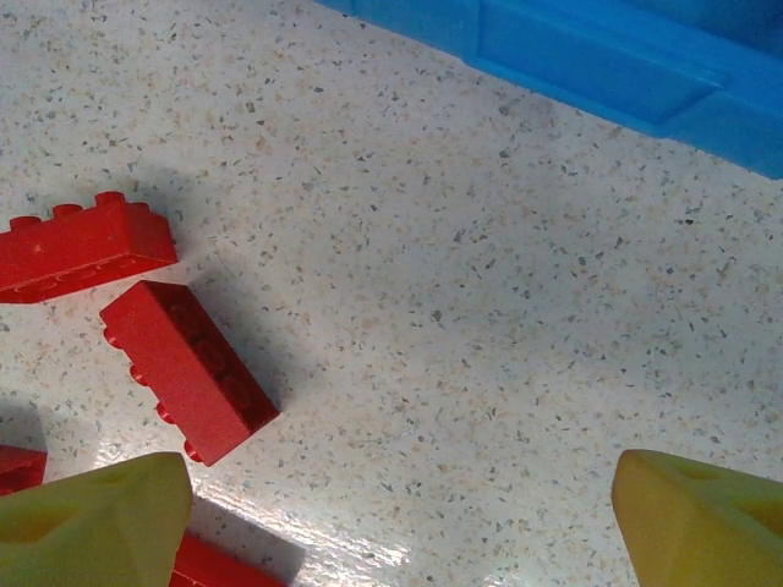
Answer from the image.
The sideways and vertical offset from the gripper's axis to the red block located at (x=82, y=250) is 106 millimeters to the left and 16 millimeters up.
The lateral shift required before the jaws line up with the blue tray located at (x=680, y=70) is 76 millimeters to the right.
Only counting the approach direction, the red block located at (x=82, y=250) is forward of the fingertip plane by 82 millimeters.
The horizontal and vertical correction to target the red lego located at (x=202, y=565) is 69 millimeters to the left and 87 millimeters down.
Looking through the camera, the red lego located at (x=202, y=565) is about 168 millimeters away.
In the pointing direction, the distance still to close between the jaws and the blue tray located at (x=680, y=70) is 74 millimeters.
